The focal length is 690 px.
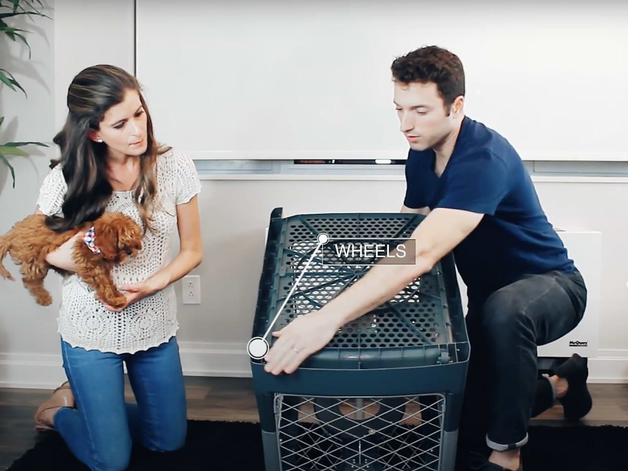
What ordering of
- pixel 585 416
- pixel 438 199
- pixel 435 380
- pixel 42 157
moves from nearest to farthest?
1. pixel 435 380
2. pixel 438 199
3. pixel 585 416
4. pixel 42 157

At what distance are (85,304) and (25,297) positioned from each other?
973mm

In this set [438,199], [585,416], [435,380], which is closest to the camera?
[435,380]

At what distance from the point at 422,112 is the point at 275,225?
0.43 metres

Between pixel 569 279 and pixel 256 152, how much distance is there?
4.18ft

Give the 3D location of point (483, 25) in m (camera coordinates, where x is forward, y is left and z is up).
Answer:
(2.48, -0.61, 0.75)

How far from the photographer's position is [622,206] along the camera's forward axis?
2.51 meters

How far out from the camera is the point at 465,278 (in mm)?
1832

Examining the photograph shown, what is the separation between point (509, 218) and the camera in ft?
5.56

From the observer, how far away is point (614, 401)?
2.33 m

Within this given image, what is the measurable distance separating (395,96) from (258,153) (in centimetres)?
103

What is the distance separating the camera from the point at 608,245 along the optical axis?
2528 mm

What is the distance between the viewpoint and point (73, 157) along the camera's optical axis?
1.75 metres

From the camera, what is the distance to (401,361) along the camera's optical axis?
1246mm

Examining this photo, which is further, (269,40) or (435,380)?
(269,40)

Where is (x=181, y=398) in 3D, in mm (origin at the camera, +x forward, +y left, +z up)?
(1934, 368, -455)

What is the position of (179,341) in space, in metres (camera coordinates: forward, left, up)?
(2.67, 0.52, -0.41)

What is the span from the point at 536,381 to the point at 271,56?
152 cm

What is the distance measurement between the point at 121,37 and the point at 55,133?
1.41ft

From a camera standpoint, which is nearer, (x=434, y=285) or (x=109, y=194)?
(x=434, y=285)

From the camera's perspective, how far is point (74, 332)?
1.80 m

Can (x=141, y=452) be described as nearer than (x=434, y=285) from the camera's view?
No

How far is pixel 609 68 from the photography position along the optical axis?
2.47m
